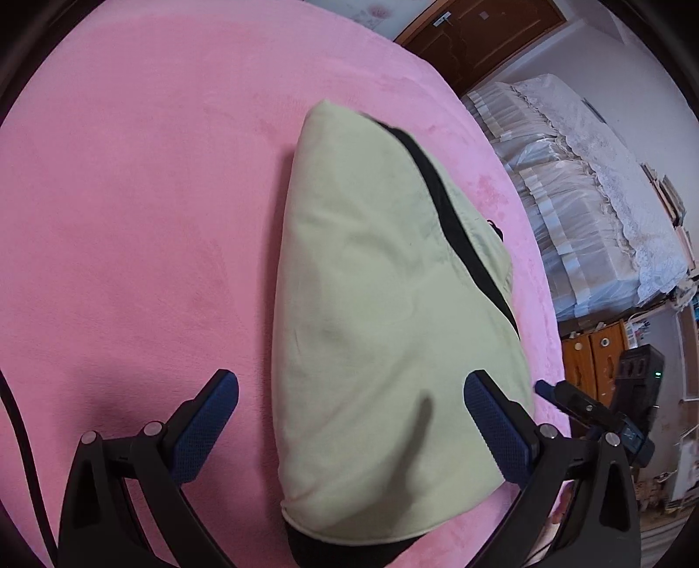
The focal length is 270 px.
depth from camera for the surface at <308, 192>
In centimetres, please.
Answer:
Approximately 14.3cm.
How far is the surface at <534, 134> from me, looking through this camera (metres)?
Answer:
Approximately 0.949m.
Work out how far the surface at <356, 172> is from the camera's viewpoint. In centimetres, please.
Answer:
Approximately 15.7cm.
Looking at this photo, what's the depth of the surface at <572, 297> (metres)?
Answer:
Approximately 0.811m.
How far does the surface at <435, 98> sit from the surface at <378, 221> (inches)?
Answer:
Approximately 27.4in.
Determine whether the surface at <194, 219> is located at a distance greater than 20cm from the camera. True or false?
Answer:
False.
